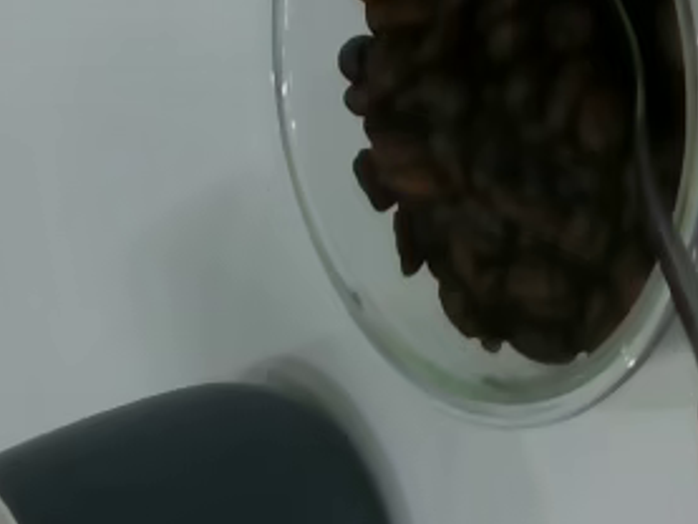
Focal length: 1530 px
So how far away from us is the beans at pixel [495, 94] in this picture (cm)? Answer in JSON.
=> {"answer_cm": 20.2}
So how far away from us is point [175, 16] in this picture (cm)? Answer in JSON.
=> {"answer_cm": 40.7}
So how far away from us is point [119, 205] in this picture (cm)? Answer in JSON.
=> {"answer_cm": 45.1}
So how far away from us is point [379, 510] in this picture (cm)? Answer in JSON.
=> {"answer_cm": 36.1}
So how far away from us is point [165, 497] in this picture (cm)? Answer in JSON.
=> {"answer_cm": 33.3}
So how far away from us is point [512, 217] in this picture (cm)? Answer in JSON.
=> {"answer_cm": 20.3}
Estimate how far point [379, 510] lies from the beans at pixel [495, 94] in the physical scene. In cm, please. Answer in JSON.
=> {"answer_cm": 17.9}
